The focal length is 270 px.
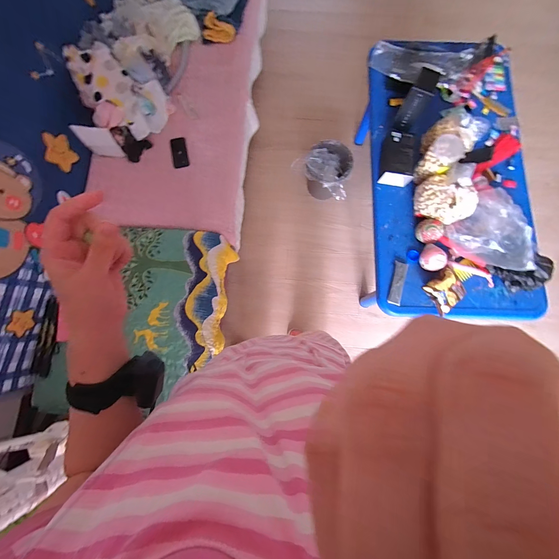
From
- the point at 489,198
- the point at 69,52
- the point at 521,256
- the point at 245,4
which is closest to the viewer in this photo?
the point at 521,256

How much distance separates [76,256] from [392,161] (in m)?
1.061

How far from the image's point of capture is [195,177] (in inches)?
45.63

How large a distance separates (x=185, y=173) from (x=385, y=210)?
847mm

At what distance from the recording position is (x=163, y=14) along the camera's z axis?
1220 mm

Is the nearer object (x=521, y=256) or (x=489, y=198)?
(x=521, y=256)

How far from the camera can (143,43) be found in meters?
1.119

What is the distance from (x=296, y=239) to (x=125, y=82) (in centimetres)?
101.4

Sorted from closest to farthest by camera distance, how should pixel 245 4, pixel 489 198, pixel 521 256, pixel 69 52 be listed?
pixel 521 256 → pixel 489 198 → pixel 69 52 → pixel 245 4

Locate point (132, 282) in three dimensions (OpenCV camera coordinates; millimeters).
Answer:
(-586, 12, 1063)

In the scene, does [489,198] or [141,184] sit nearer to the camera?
[489,198]

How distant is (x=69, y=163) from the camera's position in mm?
1048

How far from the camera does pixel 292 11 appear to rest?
184.5 centimetres

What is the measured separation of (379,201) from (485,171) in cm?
42.7

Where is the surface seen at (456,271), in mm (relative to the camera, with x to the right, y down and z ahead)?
(624, -28, 938)

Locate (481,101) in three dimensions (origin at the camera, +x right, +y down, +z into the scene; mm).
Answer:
(802, -708, 1058)

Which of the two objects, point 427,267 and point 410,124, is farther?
point 410,124

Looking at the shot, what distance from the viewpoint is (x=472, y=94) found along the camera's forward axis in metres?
1.065

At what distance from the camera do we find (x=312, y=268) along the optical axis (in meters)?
1.439

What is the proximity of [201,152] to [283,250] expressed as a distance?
0.597 metres

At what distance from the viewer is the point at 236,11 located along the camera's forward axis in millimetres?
1272

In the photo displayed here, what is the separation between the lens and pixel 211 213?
1181mm

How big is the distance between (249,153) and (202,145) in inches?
16.47
